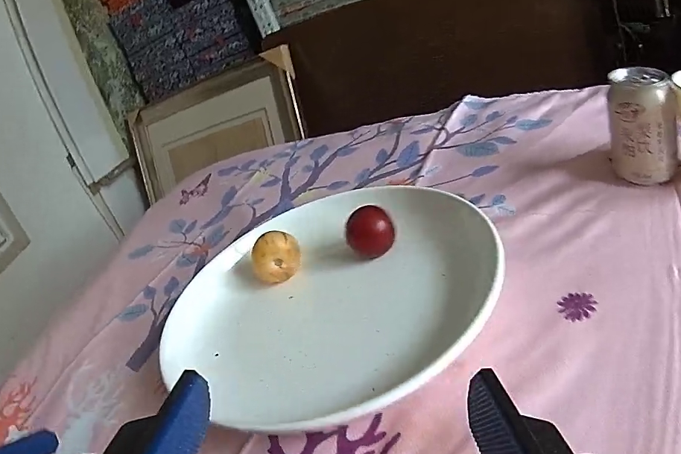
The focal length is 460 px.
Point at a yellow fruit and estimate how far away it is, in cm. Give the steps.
Position in the image: (276, 256)
Edges: (276, 231), (276, 283)
Size in pixels = 283 - 231 = 52 px
Actual size ≈ 4.3 cm
Distance = focal length * actual size / size in pixels = 460 * 4.3 / 52 = 38.0 cm
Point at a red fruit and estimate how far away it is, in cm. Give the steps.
Position in the image: (369, 230)
Edges: (354, 212), (386, 252)
Size in pixels = sqrt((386 - 354)^2 + (252 - 212)^2) = 51 px
Actual size ≈ 4.1 cm
Distance = focal length * actual size / size in pixels = 460 * 4.1 / 51 = 37.0 cm
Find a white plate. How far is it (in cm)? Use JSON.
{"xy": [337, 361], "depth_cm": 29.6}
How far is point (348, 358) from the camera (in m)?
0.295
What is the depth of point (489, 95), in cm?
105.4
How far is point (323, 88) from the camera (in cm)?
120.0
